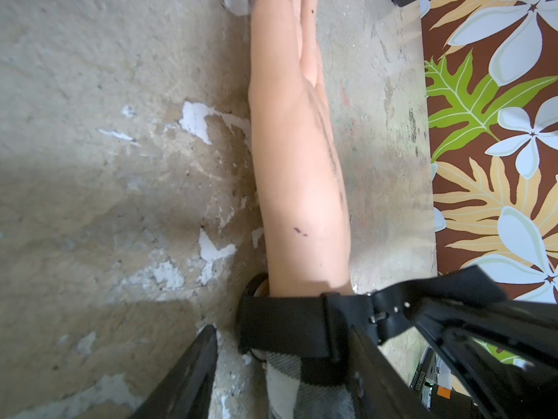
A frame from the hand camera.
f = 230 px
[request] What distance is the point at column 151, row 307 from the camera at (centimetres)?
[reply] 9.0 centimetres.
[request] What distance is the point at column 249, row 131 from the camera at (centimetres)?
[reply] 13.0 centimetres.
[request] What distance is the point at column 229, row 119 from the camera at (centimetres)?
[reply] 12.0 centimetres.
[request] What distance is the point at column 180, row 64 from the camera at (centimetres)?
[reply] 10.1 centimetres.
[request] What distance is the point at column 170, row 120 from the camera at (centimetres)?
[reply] 9.7 centimetres.
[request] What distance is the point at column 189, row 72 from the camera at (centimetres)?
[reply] 10.4 centimetres.
